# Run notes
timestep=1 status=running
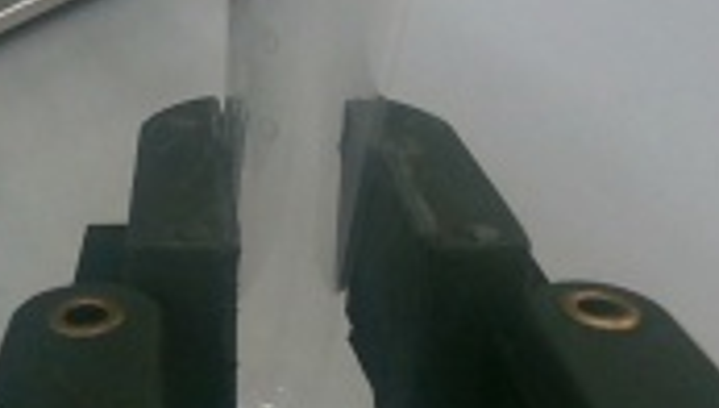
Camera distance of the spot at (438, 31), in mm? 281 millimeters
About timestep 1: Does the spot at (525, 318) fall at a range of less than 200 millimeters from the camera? Yes
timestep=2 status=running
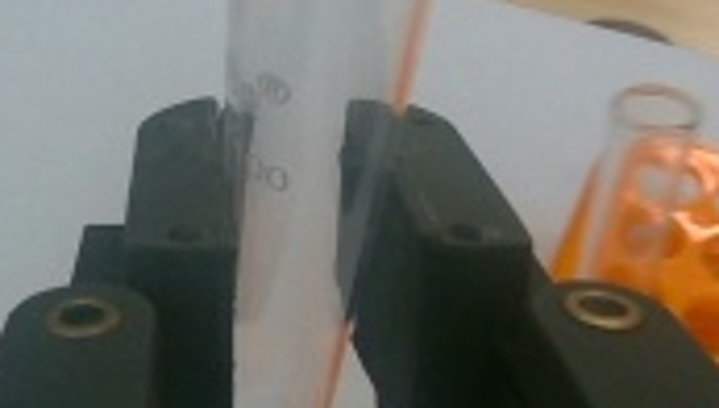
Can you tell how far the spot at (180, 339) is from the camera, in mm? 78 millimeters
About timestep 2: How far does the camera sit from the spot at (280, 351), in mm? 94 millimeters
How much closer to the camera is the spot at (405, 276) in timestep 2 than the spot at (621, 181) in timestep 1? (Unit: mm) 166 millimeters
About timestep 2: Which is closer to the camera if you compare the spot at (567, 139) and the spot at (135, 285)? The spot at (135, 285)
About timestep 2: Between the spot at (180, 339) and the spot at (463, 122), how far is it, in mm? 275 millimeters
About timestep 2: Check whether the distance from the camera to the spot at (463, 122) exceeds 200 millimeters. Yes
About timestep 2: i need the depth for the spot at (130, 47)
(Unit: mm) 365 millimeters
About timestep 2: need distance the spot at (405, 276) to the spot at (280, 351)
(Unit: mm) 19 millimeters
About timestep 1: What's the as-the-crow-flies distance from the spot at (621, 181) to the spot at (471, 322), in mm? 180 millimeters
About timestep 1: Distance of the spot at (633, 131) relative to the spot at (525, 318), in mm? 195 millimeters
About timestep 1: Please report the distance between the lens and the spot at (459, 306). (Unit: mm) 77 millimeters
